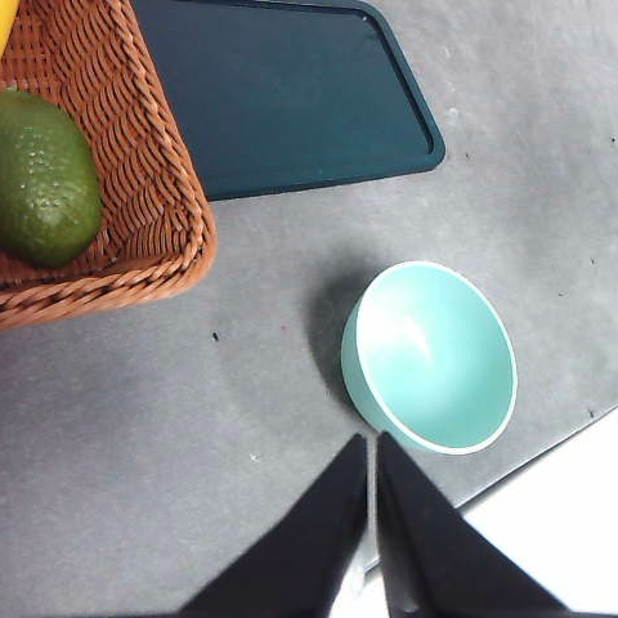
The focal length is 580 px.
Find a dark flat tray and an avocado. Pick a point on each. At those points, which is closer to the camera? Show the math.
Dark flat tray: at (280, 97), depth ≈ 42.9 cm
Avocado: at (32, 175), depth ≈ 25.2 cm
Comparison: 25.2 < 42.9
Answer: avocado
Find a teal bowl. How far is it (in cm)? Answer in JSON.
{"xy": [430, 357], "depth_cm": 41.9}
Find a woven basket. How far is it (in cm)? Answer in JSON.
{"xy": [146, 193], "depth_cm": 30.0}
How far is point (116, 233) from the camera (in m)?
0.32
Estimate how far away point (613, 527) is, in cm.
45.4
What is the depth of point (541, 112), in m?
0.62
